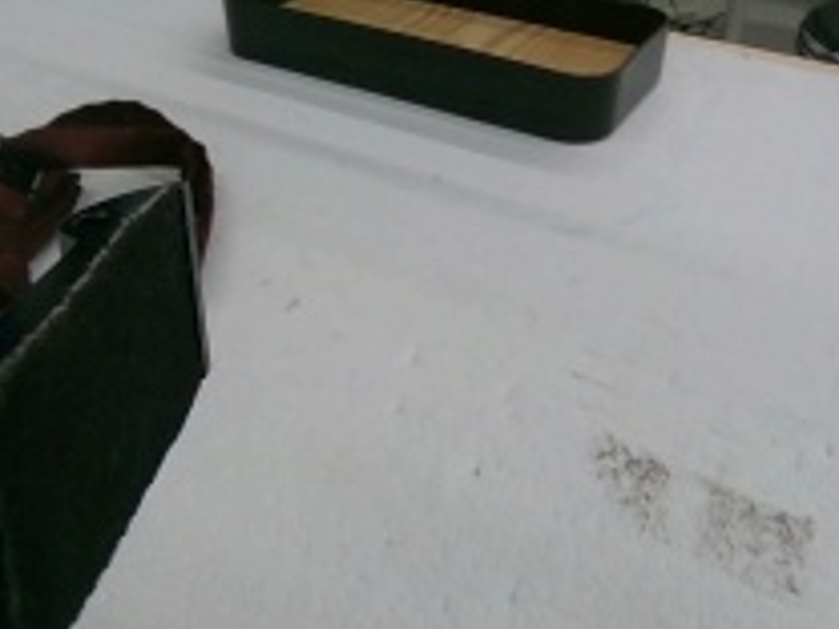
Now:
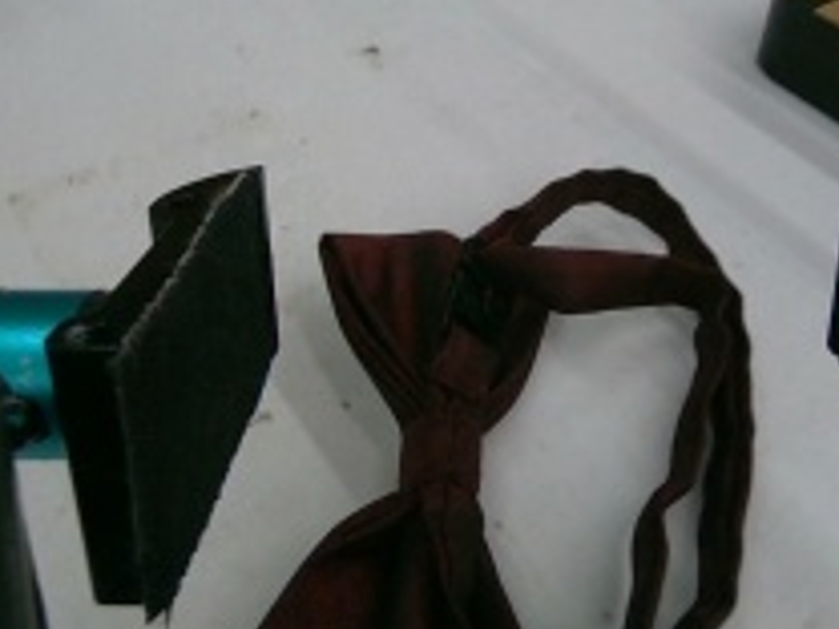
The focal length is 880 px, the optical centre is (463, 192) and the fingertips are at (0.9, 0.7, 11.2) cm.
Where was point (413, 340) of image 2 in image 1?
out of view
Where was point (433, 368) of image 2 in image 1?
out of view
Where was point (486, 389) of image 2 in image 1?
[24, 214]
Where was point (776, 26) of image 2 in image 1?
[237, 22]
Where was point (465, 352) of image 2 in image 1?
[2, 193]
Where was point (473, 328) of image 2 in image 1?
[4, 180]
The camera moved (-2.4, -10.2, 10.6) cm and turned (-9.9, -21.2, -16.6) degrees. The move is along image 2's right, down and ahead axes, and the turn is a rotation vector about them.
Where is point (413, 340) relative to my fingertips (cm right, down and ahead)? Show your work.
Match in image 1: out of view, so can't triangulate
Estimated depth ≈ 19.1 cm
Right of the camera = (x - centre x) × depth / focal length = (413 - 463) × 19.1 / 880 = -1.1 cm
Down from the camera = (y - centre y) × depth / focal length = (340 - 192) × 19.1 / 880 = 3.2 cm
Offset = (right, down, depth) - fingertips = (-1.1, 3.2, 19.1) - (0.9, 0.7, 11.2) = (-2.0, 2.5, 7.9) cm
Would closing now pinch that exact spot? no
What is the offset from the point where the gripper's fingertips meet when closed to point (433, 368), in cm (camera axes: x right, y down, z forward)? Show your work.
Match in image 1: out of view, so can't triangulate
Estimated depth ≈ 18.5 cm
Right of the camera = (x - centre x) × depth / focal length = (433 - 463) × 18.5 / 880 = -0.6 cm
Down from the camera = (y - centre y) × depth / focal length = (368 - 192) × 18.5 / 880 = 3.7 cm
Offset = (right, down, depth) - fingertips = (-0.6, 3.7, 18.5) - (0.9, 0.7, 11.2) = (-1.5, 3.0, 7.3) cm
Would closing now pinch that exact spot? no
